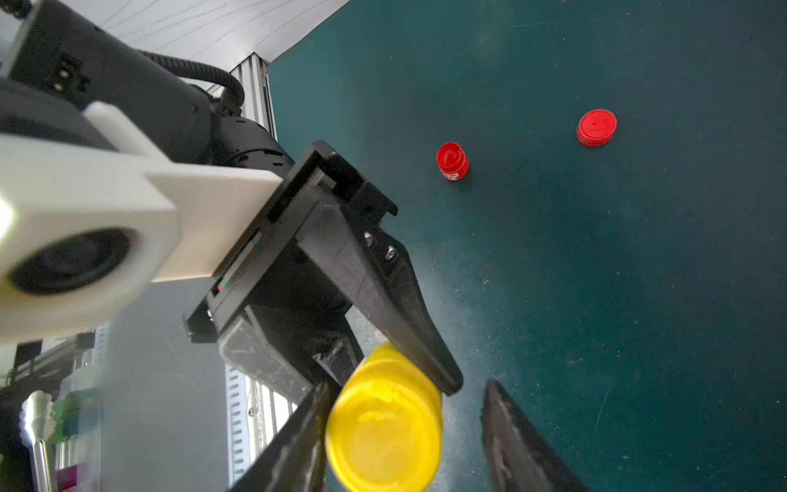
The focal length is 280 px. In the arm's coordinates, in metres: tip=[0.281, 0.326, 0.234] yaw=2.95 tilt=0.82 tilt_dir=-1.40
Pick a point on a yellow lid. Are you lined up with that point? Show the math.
Yellow lid: pixel (383, 433)
Going straight down, the gripper lands at: (402, 398)
Gap right in the picture ≈ -0.002 m
Gap up in the picture ≈ -0.006 m
Picture right, in the arm's axes = (cos(yaw), sin(yaw)) = (cos(2.95), sin(2.95)) = (-0.982, 0.190)
Picture up, in the arm's axes = (-sin(yaw), cos(yaw)) = (-0.190, -0.982)
Move = gap right · picture right + gap up · picture up = -0.002 · (-0.982, 0.190) + (-0.006) · (-0.190, -0.982) = (0.003, 0.006) m
Target = tip + move = (0.281, 0.326) + (0.003, 0.006) = (0.284, 0.332) m
Length of the move = √(0.003² + 0.006²) = 0.007 m
Lined up (within 0.02 m)? 0.007 < 0.02, so yes
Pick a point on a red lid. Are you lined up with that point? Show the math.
Red lid: pixel (597, 127)
Going straight down, the gripper lands at: (402, 398)
Gap right in the picture ≈ 0.138 m
Gap up in the picture ≈ 0.208 m
Picture right, in the arm's axes = (cos(yaw), sin(yaw)) = (cos(2.95), sin(2.95)) = (-0.982, 0.190)
Picture up, in the arm's axes = (-sin(yaw), cos(yaw)) = (-0.190, -0.982)
Move = gap right · picture right + gap up · picture up = 0.138 · (-0.982, 0.190) + 0.208 · (-0.190, -0.982) = (-0.175, -0.178) m
Target = tip + move = (0.281, 0.326) + (-0.175, -0.178) = (0.106, 0.148) m
Length of the move = √((-0.175)² + (-0.178)²) = 0.250 m
Lined up (within 0.02 m)? 0.250 ≥ 0.02, so no
